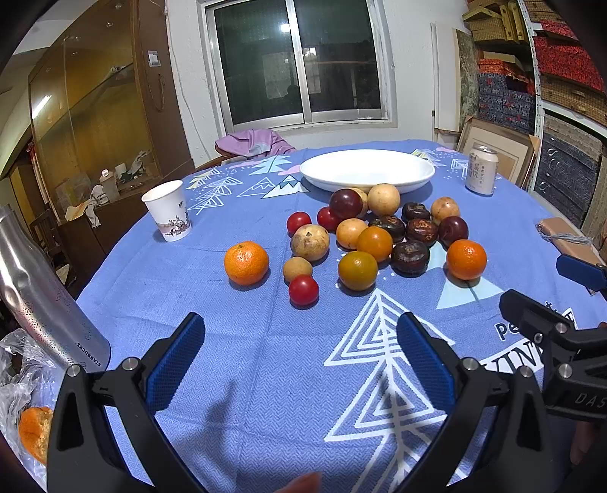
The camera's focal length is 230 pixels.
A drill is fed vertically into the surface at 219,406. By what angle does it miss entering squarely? about 0 deg
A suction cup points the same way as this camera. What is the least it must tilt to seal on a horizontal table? about 54 deg
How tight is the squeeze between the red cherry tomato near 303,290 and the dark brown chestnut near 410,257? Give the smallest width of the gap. about 81 millimetres
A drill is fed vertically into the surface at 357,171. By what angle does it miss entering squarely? about 4 deg
